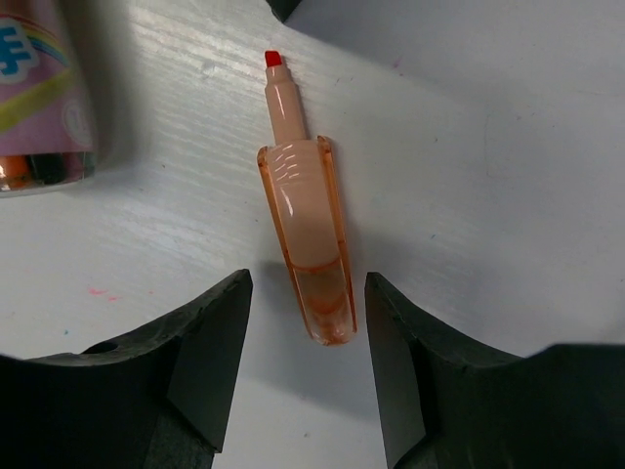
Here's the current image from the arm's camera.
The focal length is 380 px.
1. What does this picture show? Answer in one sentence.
A peach-orange marker with a red tip lies on a pale, ink-specked surface between two black gripper fingers, with part of a pink and purple labelled container at the left.
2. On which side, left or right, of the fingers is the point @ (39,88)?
left
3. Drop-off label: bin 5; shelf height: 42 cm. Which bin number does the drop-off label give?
The drop-off label gives bin 5.
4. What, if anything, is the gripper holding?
Nothing
